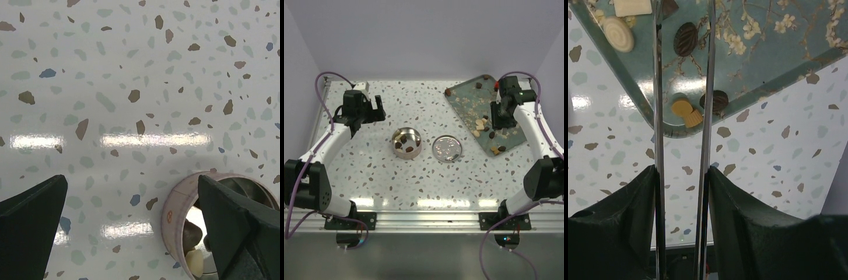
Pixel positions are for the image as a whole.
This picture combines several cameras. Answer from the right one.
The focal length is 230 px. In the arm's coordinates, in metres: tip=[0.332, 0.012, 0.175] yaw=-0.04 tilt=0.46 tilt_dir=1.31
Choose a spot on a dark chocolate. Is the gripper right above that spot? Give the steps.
Dark chocolate: at (685, 38)
Spot straight below the gripper: (669, 105)
Error right in the image ≈ 0.018 m
Error up in the image ≈ 0.079 m
Image right, in the arm's axes = (cos(yaw), sin(yaw)) = (cos(-0.04), sin(-0.04)) = (0.999, -0.040)
Image up, in the arm's axes = (-sin(yaw), cos(yaw)) = (0.040, 0.999)
Move = error right * image right + error up * image up = 0.018 * (0.999, -0.040) + 0.079 * (0.040, 0.999) = (0.021, 0.078) m
New position = tip + move = (0.332, 0.012) + (0.021, 0.078) = (0.353, 0.090) m
Length of the move = sqrt(0.021^2 + 0.078^2) = 0.081 m
Lined up (within 0.02 m)? 0.081 >= 0.02, so no
